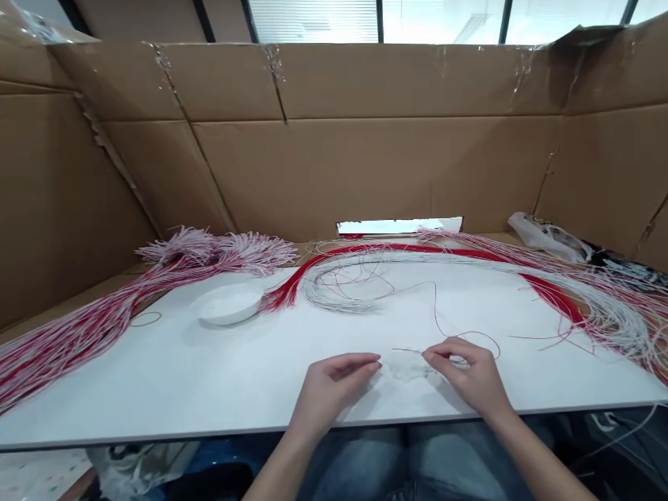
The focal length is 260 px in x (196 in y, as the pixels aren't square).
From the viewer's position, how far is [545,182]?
0.637 meters

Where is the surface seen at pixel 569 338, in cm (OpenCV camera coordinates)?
(37.2, 19.0, 34.1)

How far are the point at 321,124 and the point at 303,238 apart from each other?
435 mm

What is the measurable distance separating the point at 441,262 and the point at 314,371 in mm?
440

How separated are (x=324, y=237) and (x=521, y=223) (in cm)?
61.5

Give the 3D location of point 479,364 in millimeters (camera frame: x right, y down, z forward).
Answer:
(162, 172, 264)

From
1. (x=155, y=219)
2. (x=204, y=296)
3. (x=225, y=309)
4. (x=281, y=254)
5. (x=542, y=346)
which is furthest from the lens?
(x=155, y=219)

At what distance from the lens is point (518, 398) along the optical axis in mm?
282

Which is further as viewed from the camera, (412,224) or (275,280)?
(412,224)

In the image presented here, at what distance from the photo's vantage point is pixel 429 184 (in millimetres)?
677

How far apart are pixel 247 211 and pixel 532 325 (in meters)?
0.808

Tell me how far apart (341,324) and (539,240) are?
59.7 centimetres

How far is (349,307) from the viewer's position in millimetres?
506

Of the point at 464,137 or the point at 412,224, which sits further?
the point at 412,224

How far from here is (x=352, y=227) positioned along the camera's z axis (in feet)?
2.719

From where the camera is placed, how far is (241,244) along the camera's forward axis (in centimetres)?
76.9

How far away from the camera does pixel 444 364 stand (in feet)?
0.922

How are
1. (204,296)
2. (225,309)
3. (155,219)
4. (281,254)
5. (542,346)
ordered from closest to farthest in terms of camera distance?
(542,346) < (225,309) < (204,296) < (281,254) < (155,219)

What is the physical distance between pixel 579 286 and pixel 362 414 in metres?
0.507

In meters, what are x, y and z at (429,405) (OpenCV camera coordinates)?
(0.116, 0.253, 0.304)

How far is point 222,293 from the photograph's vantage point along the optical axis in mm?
602

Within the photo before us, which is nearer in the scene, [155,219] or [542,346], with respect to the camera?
[542,346]

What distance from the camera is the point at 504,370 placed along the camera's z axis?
0.324 meters
